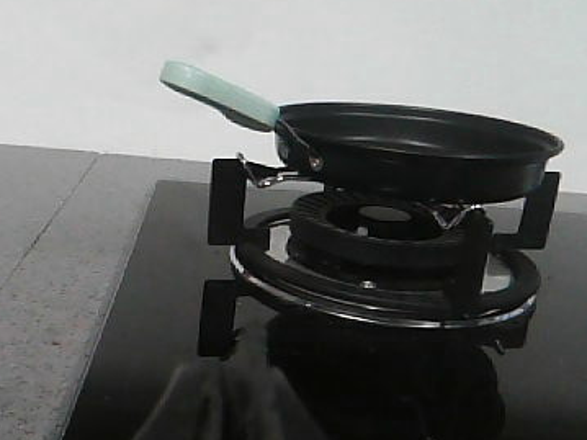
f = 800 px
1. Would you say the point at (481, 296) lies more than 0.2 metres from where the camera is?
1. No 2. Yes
2.
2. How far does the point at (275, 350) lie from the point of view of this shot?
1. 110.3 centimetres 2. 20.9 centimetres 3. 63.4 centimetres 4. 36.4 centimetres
4.
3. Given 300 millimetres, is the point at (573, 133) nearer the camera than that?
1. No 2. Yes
1.
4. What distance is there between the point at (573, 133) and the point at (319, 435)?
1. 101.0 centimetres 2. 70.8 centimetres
2.
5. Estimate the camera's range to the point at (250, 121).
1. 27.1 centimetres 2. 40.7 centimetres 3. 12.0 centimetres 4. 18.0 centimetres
2.
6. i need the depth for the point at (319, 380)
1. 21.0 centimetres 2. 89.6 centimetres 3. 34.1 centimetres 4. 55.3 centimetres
3.
